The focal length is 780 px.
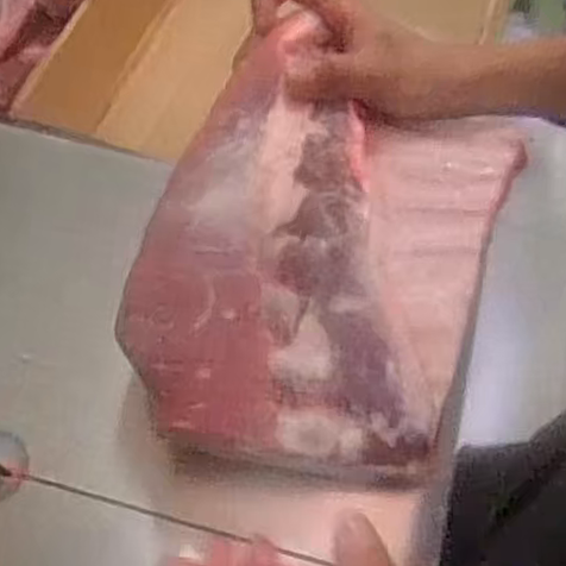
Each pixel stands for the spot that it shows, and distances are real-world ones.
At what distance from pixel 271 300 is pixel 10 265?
16.1cm

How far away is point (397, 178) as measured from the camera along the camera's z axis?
17.04 inches

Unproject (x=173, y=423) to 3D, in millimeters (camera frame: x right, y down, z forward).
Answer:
(-47, 60, 337)

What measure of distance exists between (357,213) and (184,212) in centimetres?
8.6

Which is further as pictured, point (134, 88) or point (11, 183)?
point (134, 88)

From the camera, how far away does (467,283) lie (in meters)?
0.398

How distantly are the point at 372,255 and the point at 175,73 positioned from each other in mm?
621

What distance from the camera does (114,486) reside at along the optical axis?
0.377m

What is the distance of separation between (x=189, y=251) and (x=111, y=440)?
101mm

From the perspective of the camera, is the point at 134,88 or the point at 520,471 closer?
the point at 520,471

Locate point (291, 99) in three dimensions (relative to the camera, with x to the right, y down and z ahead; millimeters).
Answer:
(5, -98, 410)

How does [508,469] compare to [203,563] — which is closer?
[203,563]

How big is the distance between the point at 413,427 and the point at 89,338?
0.172 metres

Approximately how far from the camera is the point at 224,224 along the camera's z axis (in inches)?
14.77

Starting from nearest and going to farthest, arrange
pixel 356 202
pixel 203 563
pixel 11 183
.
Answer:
pixel 203 563 < pixel 356 202 < pixel 11 183

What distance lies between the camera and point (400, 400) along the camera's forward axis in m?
0.360

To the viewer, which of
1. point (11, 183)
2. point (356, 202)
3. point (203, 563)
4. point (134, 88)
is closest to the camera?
point (203, 563)

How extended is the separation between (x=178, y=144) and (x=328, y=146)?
59.2 centimetres

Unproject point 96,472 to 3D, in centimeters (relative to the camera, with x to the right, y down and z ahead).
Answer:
(-8.8, 9.0, 37.9)

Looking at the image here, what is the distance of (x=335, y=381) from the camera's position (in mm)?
357

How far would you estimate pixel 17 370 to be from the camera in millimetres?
402

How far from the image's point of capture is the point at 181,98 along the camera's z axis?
0.950 metres

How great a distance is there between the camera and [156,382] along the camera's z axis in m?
0.342
